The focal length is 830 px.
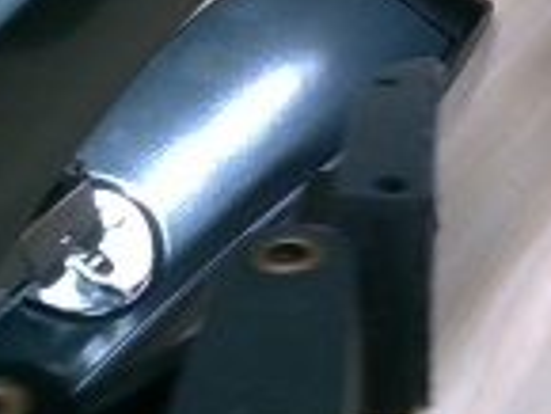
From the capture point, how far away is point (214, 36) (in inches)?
6.80

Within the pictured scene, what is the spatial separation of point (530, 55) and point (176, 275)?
9.8cm

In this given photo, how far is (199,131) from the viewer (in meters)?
0.162

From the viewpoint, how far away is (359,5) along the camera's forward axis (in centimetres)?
17.6

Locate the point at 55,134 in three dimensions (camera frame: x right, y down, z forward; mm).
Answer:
(-23, -8, 96)

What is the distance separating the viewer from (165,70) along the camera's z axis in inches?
6.64

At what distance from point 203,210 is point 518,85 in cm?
8.0

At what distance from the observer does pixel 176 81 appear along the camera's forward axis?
16.7 cm

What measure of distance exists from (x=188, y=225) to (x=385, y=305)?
76 millimetres

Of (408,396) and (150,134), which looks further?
(150,134)

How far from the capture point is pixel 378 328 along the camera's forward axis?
0.083m

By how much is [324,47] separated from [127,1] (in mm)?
83

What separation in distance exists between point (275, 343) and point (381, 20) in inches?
4.71

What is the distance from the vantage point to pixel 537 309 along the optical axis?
0.160 meters

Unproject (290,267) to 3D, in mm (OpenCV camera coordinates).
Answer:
(2, 5, 78)

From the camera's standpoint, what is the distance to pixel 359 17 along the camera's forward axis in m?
0.175

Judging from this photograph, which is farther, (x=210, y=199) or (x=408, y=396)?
(x=210, y=199)

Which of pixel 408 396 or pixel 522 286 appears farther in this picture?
pixel 522 286

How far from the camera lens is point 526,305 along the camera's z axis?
0.160 metres

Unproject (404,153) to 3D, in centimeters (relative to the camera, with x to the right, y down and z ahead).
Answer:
(1.4, -0.6, 8.6)

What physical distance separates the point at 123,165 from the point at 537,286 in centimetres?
8.3
